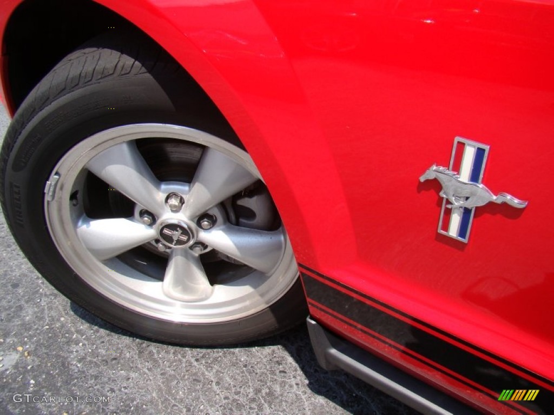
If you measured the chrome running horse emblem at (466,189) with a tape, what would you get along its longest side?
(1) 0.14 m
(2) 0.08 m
1
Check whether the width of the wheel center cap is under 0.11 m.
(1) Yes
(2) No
1
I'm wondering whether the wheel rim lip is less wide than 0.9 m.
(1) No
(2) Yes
2
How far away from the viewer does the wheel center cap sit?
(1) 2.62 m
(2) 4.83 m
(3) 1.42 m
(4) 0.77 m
3
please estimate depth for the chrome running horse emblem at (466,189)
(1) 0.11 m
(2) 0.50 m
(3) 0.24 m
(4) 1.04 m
4
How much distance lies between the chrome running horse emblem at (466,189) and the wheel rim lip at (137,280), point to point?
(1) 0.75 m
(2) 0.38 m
1
